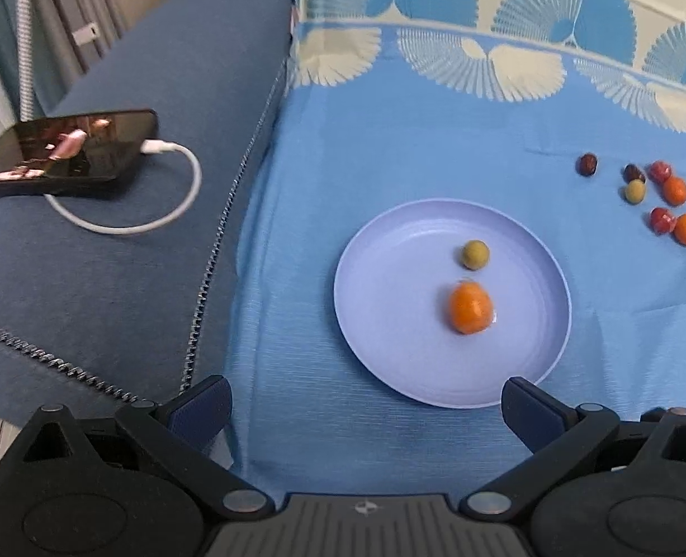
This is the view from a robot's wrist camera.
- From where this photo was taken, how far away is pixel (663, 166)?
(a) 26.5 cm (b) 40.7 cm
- (b) 40.7 cm
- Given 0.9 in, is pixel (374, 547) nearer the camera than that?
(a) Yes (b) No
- (b) No
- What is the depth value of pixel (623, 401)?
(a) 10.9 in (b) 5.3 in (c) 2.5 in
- (a) 10.9 in
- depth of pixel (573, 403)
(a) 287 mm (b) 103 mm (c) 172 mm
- (a) 287 mm
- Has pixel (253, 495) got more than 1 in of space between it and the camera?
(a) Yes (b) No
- (a) Yes
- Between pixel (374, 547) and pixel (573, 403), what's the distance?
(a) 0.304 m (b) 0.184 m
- (a) 0.304 m
